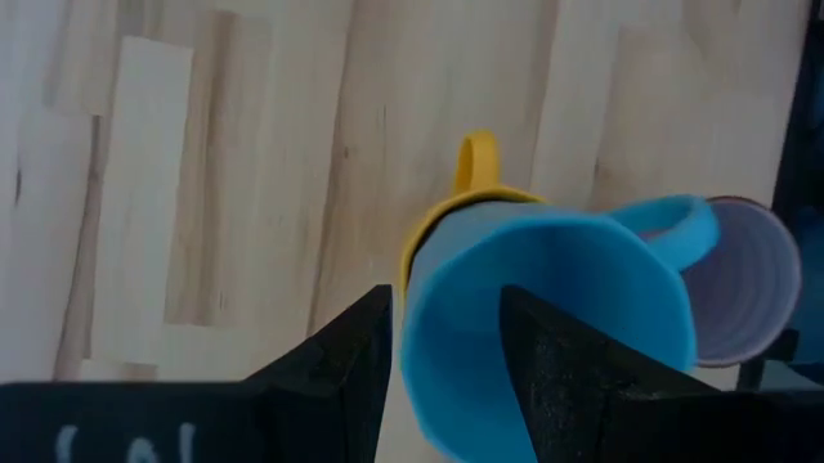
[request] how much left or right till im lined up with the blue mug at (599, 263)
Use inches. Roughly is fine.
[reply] right by 2 in
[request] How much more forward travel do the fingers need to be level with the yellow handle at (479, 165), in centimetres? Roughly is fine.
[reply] around 11 cm
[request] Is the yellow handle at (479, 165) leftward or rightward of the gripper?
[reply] right
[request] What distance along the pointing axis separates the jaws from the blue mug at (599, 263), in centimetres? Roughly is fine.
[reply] around 4 cm
